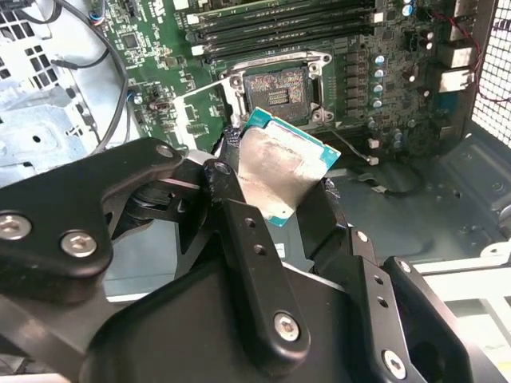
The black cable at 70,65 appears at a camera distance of 292 mm.
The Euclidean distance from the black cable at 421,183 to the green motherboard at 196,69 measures 239 mm.
